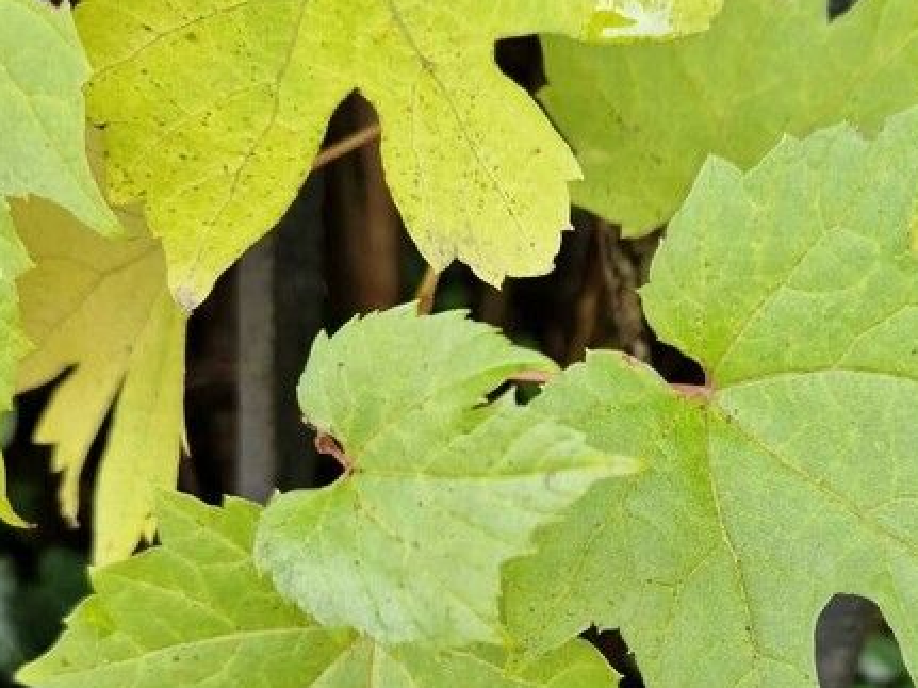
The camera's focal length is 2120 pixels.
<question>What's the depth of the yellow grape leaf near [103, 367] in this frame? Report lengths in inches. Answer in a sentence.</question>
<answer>In camera coordinates, the yellow grape leaf near [103, 367] has a depth of 19.4 inches.</answer>
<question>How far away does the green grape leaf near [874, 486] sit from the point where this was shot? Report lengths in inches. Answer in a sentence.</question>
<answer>From where the picture was taken, the green grape leaf near [874, 486] is about 16.6 inches away.</answer>
